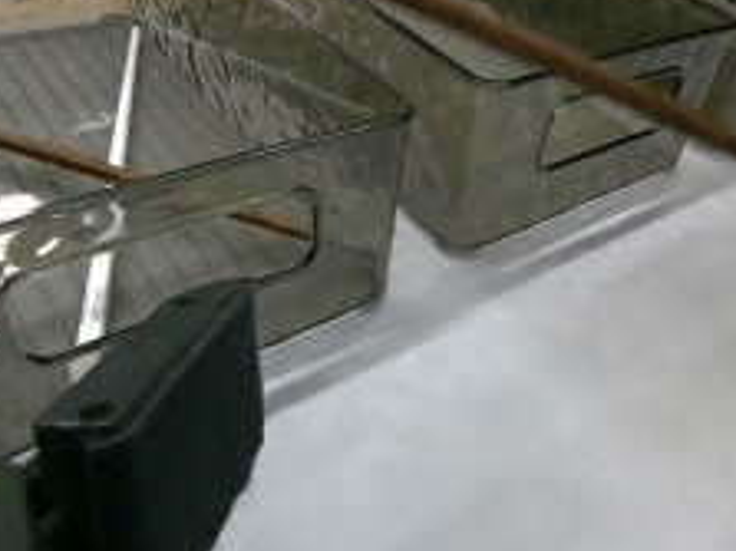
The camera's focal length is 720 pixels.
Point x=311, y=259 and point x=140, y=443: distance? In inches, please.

Best guess: 6.3 inches.

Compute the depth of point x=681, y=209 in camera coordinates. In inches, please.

12.6 inches or so.

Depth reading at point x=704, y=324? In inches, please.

It's about 10.3 inches away.

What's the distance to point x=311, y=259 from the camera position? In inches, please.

Roughly 8.9 inches from the viewpoint.

